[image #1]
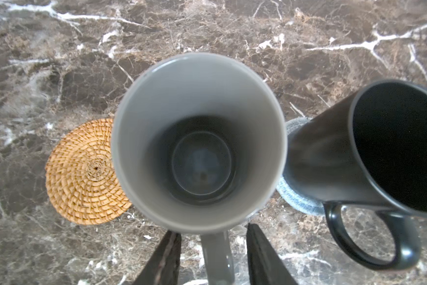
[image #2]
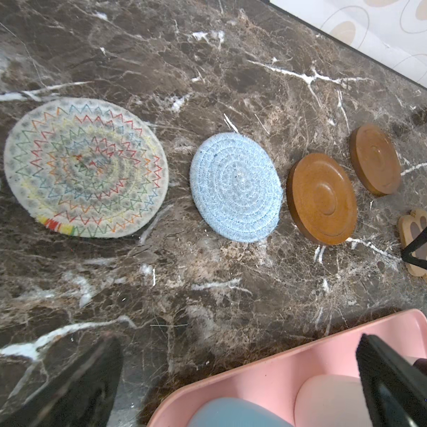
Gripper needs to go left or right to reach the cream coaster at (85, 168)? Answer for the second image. left
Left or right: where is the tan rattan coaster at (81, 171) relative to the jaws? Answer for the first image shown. left
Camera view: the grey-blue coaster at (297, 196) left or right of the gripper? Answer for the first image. right
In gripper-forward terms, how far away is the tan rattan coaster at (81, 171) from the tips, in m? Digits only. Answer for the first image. 0.086
